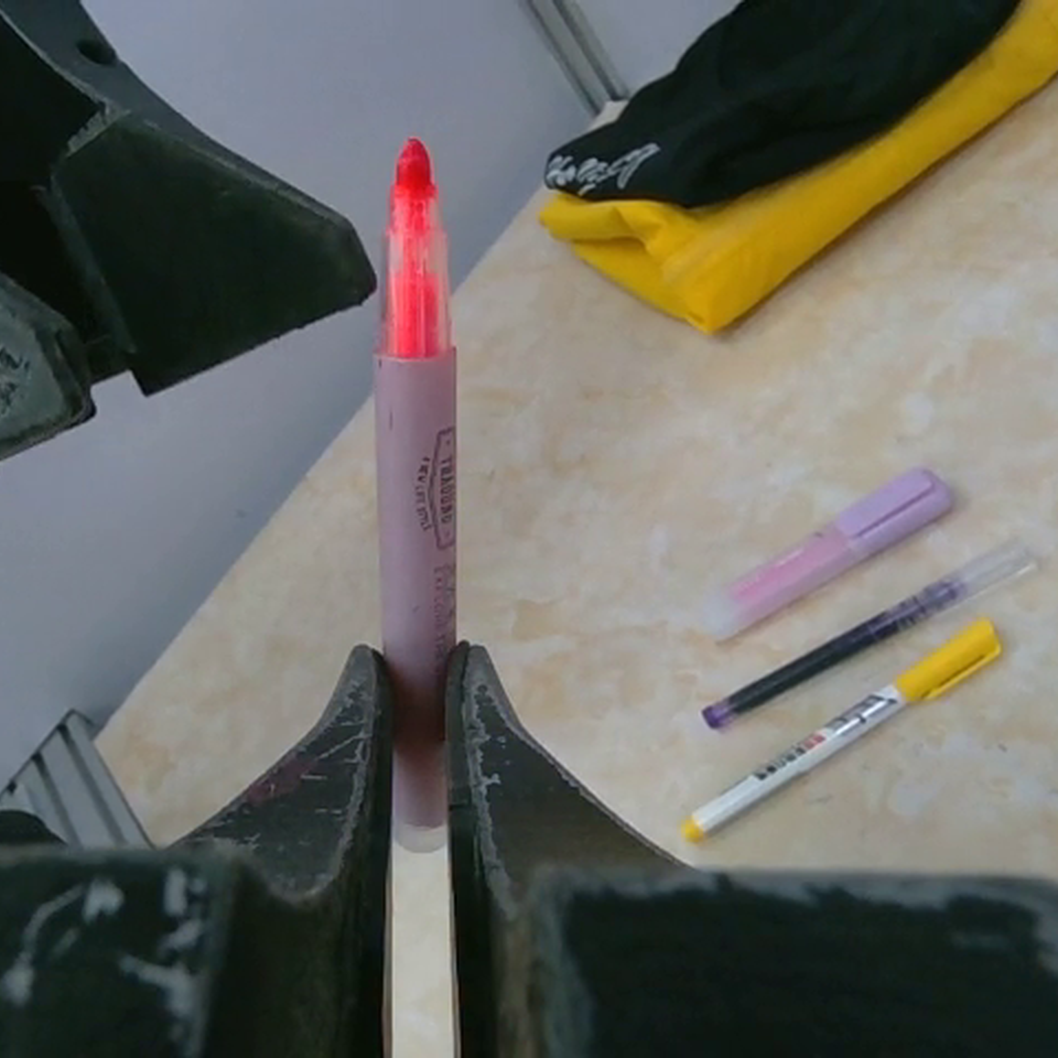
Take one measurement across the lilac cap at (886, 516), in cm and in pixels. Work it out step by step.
Actual size ≈ 4.4 cm
Endpoints: (849, 541), (942, 481)
Apparent size = √((942 − 849)² + (541 − 481)²) = 111 px
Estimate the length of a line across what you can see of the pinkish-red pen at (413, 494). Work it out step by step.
Actual size ≈ 1.0 cm
Endpoints: (378, 494), (455, 494)
Apparent size = 455 − 378 = 77 px
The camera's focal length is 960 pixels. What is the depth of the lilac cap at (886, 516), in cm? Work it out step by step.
Distance = focal length × actual size / apparent size = 960 × 4.4 / 111 = 38.1 cm
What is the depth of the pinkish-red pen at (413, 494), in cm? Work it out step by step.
Distance = focal length × actual size / apparent size = 960 × 1.0 / 77 = 12.5 cm
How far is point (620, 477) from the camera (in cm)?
54.1
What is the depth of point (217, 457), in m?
0.789
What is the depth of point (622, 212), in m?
0.565
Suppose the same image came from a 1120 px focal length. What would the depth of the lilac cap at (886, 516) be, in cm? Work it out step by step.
Distance = focal length × actual size / apparent size = 1120 × 4.4 / 111 = 44.4 cm
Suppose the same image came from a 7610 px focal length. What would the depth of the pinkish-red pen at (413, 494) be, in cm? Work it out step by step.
Distance = focal length × actual size / apparent size = 7610 × 1.0 / 77 = 98.8 cm
